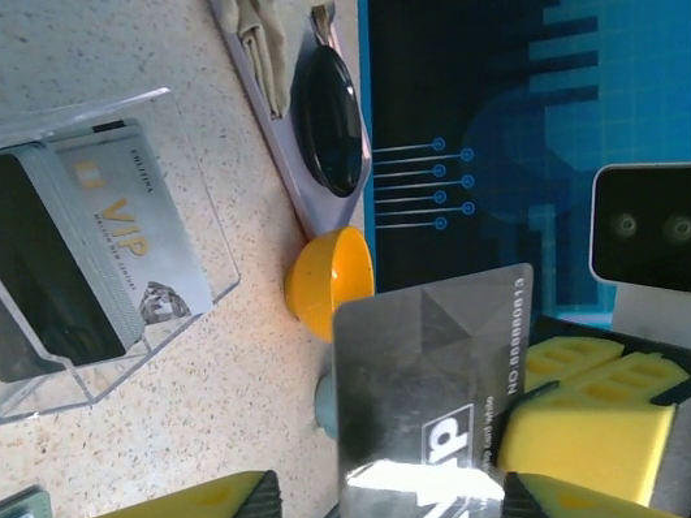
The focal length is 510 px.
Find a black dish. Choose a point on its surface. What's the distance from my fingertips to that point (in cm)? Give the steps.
Where the fingertips would meet: at (390, 497), depth: about 9.3 cm
Black dish: at (322, 111), depth: about 50.2 cm
Ahead = object depth - fingertip depth = 50.2 - 9.3 = 40.9 cm
Right of the fingertips: about -6.3 cm
Down from the fingertips: about -23.3 cm
Total distance = sqrt(ahead^2 + right^2 + down^2) = sqrt(40.9^2 + (-6.3)^2 + (-23.3)^2) = 47.5 cm
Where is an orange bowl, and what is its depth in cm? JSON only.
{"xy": [329, 280], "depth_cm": 41.7}
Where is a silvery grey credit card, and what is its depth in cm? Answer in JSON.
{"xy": [423, 430], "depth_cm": 10.1}
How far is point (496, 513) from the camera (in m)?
0.123
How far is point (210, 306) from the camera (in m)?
0.250
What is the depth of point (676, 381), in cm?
13.1
